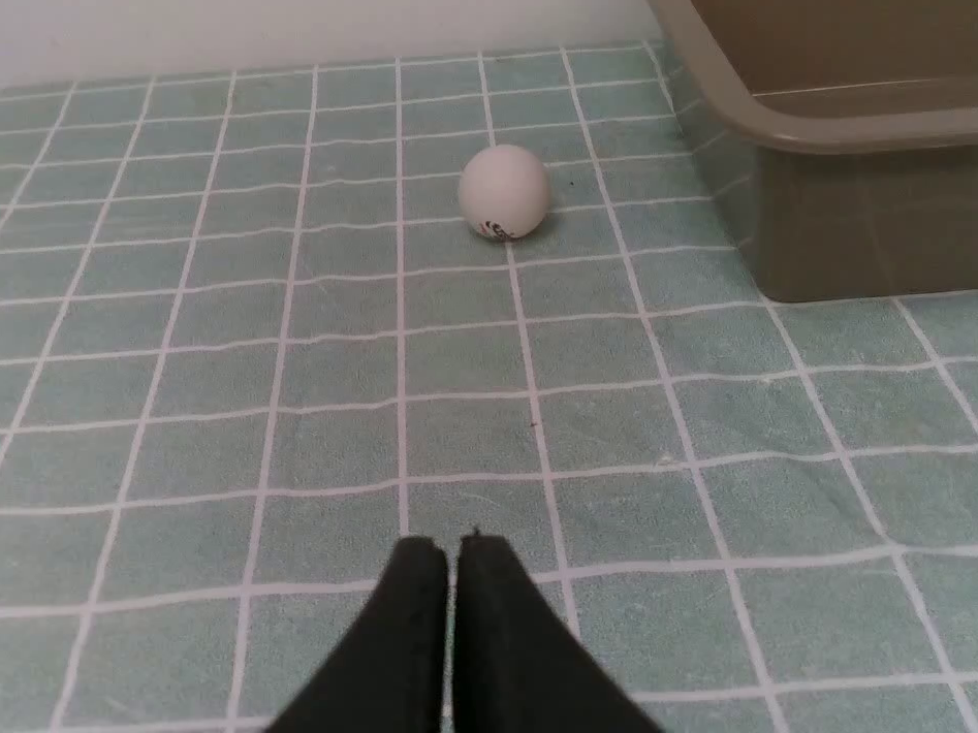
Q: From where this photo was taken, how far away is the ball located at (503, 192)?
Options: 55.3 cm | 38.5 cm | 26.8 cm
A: 38.5 cm
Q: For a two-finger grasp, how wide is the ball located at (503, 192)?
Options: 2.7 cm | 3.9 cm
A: 3.9 cm
